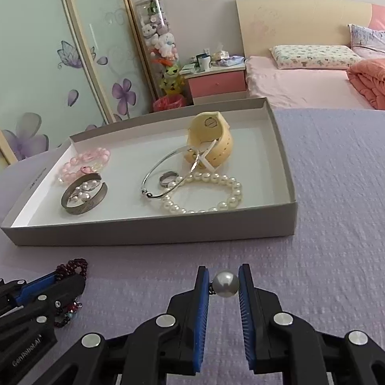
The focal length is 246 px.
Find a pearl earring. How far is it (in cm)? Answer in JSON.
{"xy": [226, 284], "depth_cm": 11.8}
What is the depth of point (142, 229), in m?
0.180
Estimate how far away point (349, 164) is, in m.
0.233
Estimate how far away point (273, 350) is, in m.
0.064
